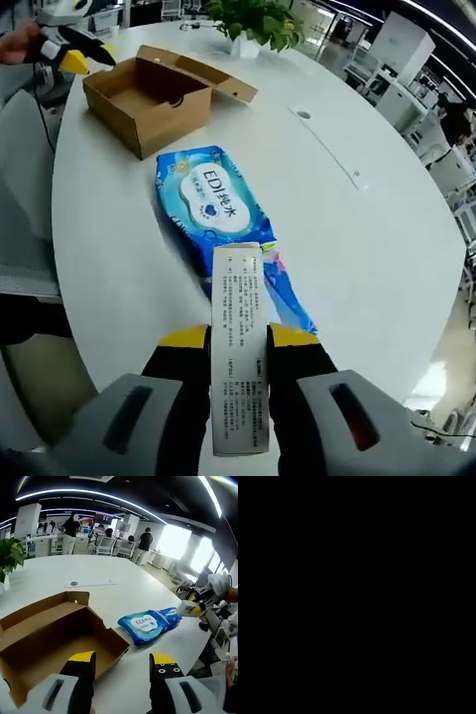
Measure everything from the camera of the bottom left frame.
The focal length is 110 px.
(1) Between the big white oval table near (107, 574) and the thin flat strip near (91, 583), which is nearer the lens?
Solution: the thin flat strip
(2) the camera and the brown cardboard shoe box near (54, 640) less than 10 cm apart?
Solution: no
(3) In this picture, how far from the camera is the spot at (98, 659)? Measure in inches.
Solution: approx. 9.3 in
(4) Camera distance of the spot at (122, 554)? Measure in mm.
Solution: approx. 3026 mm
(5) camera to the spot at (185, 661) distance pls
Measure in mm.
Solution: approx. 277 mm
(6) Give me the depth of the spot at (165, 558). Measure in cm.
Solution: approx. 395.8 cm
